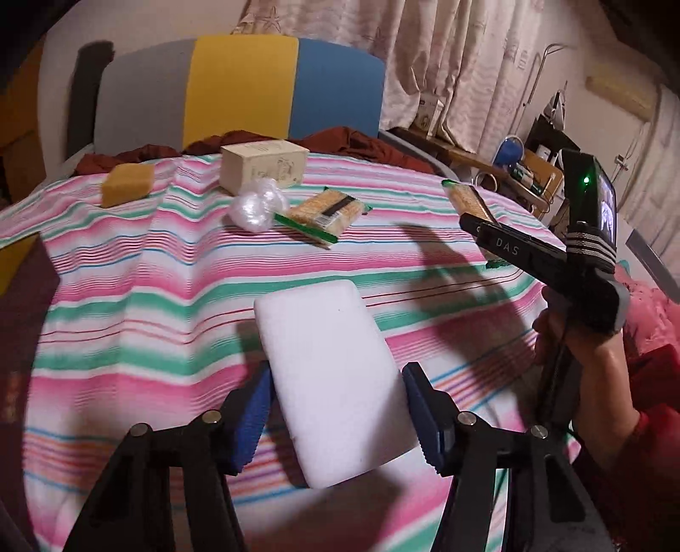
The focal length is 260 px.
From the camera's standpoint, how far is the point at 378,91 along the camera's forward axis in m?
0.811

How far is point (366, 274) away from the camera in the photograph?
0.218m

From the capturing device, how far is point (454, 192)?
0.793ft

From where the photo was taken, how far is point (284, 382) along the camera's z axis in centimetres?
10.6

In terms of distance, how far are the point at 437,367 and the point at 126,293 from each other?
22.8 cm

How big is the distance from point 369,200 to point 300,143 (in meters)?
0.324

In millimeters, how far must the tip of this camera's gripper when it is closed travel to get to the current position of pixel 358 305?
32

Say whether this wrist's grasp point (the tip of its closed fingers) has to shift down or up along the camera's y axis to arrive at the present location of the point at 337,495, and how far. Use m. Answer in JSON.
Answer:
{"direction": "down", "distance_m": 0.059}

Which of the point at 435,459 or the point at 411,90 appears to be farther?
the point at 411,90

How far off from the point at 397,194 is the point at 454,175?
1.487 feet

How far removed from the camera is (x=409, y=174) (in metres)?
0.479

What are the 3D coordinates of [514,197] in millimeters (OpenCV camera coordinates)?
(1265, -713, 1466)

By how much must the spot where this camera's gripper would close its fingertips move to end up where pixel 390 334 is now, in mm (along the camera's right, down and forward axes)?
(36, -9, 46)

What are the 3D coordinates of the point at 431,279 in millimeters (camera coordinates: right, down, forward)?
(88, -16, 237)

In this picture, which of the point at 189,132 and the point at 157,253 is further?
the point at 189,132

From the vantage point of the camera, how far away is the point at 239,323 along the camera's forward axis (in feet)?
0.511

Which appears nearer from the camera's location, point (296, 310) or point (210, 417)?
point (210, 417)

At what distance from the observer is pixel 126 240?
176mm

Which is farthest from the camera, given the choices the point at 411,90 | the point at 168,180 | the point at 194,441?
the point at 411,90

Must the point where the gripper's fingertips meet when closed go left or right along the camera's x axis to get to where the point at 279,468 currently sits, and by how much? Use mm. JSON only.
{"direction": "left", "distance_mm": 28}

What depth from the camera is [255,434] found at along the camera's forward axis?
0.082 m

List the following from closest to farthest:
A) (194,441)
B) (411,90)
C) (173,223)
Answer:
(194,441)
(173,223)
(411,90)

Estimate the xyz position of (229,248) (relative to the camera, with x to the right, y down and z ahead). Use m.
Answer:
(-0.090, -0.040, 0.202)

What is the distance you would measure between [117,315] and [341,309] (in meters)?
0.152

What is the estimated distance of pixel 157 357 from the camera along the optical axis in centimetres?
12.7

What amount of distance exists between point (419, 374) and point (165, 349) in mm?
144

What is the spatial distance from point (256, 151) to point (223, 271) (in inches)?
6.06
